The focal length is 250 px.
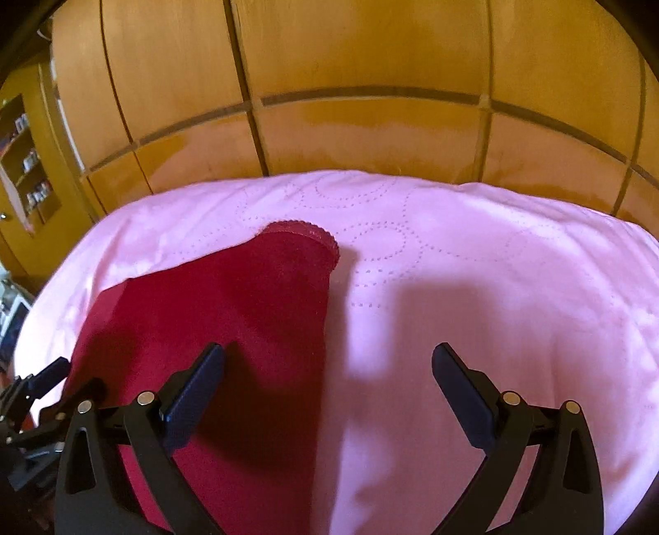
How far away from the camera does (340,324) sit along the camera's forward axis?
0.200 meters

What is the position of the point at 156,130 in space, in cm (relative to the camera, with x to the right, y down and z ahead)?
(-38.6, -32.5, 40.6)

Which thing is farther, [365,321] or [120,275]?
[120,275]

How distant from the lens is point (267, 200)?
1.145 ft

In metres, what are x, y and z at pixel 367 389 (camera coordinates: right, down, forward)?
(0.027, 0.080, 0.163)

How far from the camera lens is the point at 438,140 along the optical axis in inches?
13.30

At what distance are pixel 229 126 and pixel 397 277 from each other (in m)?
0.411

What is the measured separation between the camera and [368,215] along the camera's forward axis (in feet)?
0.960

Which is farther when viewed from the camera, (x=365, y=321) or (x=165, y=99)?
(x=165, y=99)

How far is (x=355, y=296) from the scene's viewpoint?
0.712ft

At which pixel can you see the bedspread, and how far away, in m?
(494, 288), 0.200 m

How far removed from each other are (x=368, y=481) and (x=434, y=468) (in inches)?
1.71

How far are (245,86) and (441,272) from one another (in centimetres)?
41.6

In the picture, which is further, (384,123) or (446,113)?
(384,123)

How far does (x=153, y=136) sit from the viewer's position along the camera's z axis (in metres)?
0.417

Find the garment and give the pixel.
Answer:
(231, 304)

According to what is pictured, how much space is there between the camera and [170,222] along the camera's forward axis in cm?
36.7

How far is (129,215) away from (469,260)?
621mm

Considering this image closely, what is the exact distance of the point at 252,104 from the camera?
0.354m
